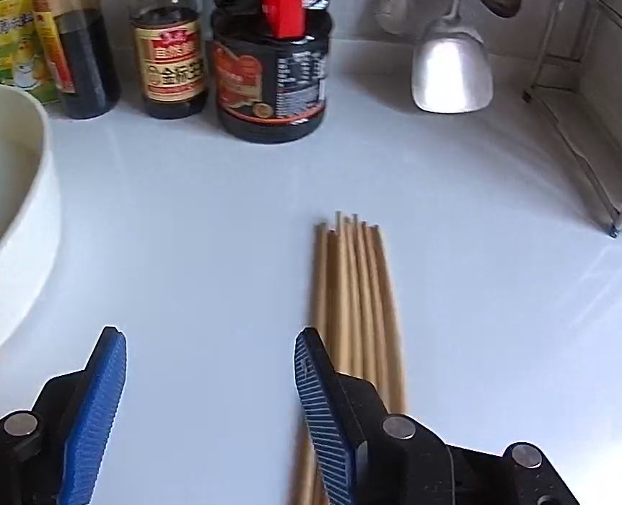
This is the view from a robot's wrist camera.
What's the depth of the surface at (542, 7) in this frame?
around 0.418 metres
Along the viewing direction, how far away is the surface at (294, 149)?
around 0.382 metres
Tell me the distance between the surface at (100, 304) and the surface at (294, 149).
around 0.209 metres
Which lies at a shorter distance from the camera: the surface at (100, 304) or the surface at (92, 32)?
the surface at (100, 304)
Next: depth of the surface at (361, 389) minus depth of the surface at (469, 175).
around -0.291 metres
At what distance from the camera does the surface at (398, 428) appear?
around 0.082 metres
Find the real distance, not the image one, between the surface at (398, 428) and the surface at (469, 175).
around 0.346 metres
